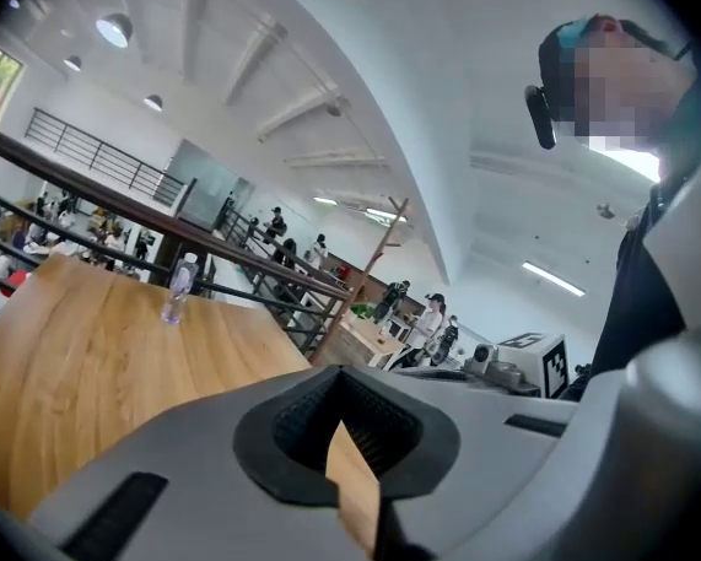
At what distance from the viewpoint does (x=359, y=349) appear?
165.0cm

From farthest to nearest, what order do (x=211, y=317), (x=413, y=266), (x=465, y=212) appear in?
1. (x=413, y=266)
2. (x=465, y=212)
3. (x=211, y=317)

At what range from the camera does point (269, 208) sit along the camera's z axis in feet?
17.85

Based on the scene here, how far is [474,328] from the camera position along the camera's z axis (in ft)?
12.41

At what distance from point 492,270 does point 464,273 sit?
26.99 inches

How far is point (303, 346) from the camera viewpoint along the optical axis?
159.6 centimetres

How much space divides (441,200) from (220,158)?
5848 millimetres

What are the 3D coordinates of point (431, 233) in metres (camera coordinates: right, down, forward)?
(1.010, -0.576, 2.172)

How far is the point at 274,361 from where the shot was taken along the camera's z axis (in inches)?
24.04

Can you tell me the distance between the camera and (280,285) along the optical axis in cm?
249.5

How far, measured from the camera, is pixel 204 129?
3280 millimetres

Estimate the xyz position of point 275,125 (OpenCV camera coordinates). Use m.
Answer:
(-1.802, -3.805, 3.525)

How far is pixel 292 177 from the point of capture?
227.95 inches

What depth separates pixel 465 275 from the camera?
4.12m

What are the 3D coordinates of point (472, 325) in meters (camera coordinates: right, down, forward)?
(2.804, 1.054, 3.821)

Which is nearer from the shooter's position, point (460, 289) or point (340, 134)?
point (340, 134)

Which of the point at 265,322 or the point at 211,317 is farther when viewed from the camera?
the point at 265,322

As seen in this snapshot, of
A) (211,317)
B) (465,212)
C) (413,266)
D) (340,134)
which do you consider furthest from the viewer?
(413,266)

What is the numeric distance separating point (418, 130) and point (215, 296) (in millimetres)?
3405

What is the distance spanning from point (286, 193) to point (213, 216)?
264.1 cm

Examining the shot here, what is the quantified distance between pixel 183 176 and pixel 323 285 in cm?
614.3

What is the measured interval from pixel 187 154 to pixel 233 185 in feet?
5.86

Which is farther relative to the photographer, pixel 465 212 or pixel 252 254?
pixel 465 212
